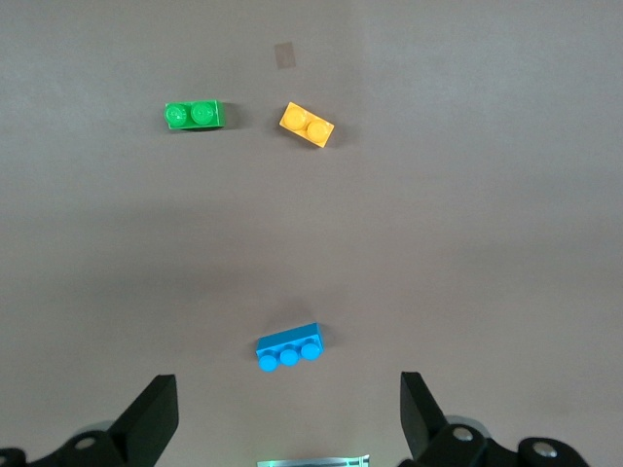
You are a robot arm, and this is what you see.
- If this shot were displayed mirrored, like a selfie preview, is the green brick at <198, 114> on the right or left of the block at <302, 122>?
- right
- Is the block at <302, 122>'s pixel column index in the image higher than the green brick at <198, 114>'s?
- yes
